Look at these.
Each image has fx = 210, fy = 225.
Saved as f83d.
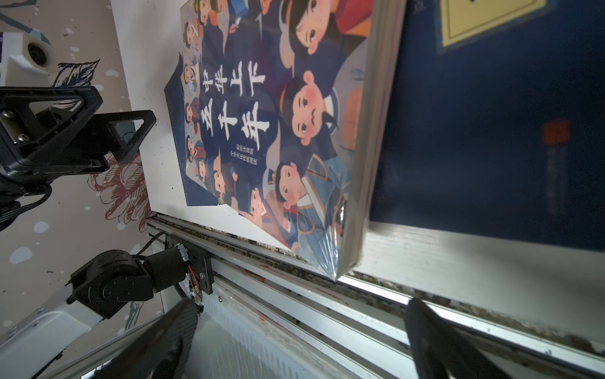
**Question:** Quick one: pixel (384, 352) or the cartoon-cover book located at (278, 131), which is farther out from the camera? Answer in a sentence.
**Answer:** It's pixel (384, 352).

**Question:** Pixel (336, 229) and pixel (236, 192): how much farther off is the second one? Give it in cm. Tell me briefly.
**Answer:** Roughly 7.1 cm farther from the camera.

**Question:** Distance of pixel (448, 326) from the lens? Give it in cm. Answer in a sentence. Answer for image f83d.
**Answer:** The camera is 7.6 cm from pixel (448, 326).

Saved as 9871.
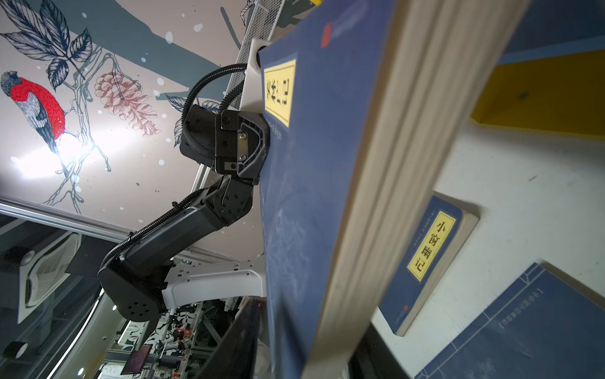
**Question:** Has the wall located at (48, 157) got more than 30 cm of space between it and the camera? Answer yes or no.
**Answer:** Yes.

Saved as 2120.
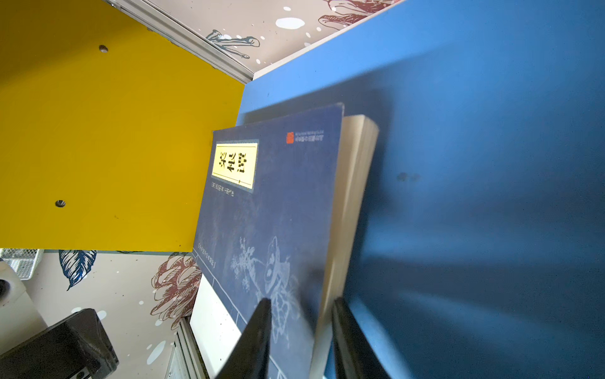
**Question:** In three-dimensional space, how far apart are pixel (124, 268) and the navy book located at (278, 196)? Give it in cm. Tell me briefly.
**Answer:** Close to 65.5 cm.

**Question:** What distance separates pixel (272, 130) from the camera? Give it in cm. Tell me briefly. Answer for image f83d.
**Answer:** 14.1 cm.

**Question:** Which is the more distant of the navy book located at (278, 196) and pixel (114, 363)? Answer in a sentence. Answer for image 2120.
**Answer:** Pixel (114, 363) is the more distant one.

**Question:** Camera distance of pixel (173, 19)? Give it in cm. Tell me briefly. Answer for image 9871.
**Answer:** Estimated at 52.5 cm.

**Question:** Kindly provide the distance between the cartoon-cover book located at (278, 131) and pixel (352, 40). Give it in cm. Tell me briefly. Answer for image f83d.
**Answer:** ~6.3 cm

